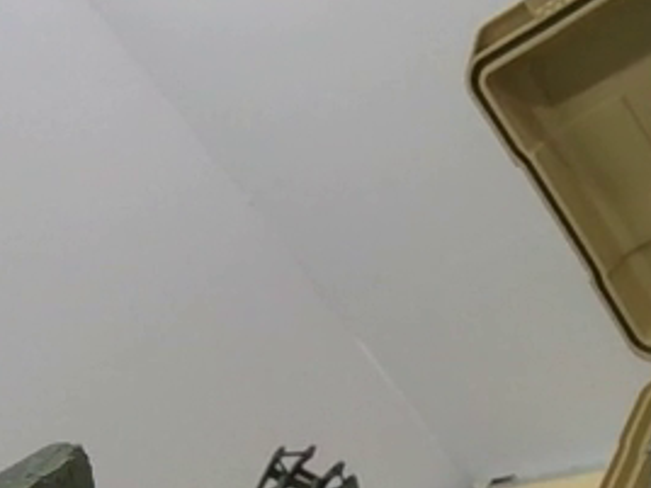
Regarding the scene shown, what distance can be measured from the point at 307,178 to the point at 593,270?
16.41 inches

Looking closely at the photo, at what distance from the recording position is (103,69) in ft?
3.479

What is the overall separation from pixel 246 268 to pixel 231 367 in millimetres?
106

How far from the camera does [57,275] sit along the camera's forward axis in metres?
0.963

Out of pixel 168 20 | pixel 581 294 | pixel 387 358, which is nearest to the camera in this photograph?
pixel 581 294

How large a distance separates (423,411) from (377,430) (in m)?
0.058

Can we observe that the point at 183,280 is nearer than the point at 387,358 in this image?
Yes

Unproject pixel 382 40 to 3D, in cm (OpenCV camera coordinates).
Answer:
(4.8, -16.8, 89.5)

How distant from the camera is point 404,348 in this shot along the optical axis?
1088mm

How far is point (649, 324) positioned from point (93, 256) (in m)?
0.528

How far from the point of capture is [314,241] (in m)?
1.078

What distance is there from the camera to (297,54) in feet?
3.139

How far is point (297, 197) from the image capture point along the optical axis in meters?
1.057

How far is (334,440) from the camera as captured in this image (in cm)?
107.1

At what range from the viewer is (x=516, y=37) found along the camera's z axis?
63.1 centimetres

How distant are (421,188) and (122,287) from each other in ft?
0.962

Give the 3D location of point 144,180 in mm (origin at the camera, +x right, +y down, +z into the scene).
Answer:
(-175, -59, 1048)

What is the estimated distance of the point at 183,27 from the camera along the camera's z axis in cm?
102.1

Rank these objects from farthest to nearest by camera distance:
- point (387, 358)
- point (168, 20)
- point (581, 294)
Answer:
point (387, 358) > point (168, 20) > point (581, 294)

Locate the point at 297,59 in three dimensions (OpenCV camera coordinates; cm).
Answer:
(-2.4, -16.2, 95.9)

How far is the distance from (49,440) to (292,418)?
0.823 feet
